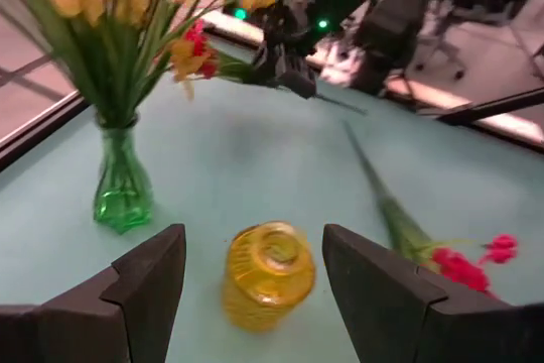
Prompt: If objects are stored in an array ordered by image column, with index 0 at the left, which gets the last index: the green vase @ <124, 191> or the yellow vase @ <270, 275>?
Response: the yellow vase

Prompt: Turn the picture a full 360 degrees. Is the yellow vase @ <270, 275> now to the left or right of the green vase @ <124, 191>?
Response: right

